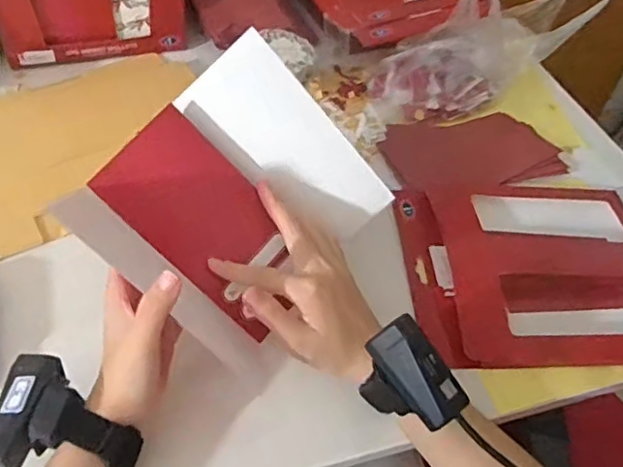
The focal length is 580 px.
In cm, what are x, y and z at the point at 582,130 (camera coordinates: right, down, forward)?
(31.1, -11.8, 68.8)

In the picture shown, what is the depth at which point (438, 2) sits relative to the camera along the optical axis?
0.737 m

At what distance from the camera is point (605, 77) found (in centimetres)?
147.4

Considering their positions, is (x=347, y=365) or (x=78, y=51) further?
(x=78, y=51)

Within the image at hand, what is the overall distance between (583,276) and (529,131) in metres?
0.205

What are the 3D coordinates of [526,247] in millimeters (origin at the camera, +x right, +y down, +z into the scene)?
(205, 14, 564)

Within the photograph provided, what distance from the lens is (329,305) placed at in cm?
40.8

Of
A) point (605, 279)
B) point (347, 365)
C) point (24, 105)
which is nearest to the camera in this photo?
point (347, 365)

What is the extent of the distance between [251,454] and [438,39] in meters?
0.499

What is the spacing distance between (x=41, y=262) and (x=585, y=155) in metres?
0.567

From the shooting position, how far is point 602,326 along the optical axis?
0.510 m

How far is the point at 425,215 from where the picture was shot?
0.556 metres

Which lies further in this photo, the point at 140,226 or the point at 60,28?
the point at 60,28

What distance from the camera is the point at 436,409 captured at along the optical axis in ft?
1.186

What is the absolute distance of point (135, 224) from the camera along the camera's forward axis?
0.421 meters

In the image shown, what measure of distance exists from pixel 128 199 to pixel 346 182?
0.566 feet

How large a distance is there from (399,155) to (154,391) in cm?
36.6

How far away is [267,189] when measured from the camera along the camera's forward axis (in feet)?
1.458

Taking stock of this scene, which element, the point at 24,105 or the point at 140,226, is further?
the point at 24,105

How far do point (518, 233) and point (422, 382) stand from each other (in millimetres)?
263

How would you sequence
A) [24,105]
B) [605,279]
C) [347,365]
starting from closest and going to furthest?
[347,365] → [605,279] → [24,105]

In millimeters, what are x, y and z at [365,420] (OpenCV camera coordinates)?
(40, 141, 436)

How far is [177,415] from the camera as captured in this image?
412mm
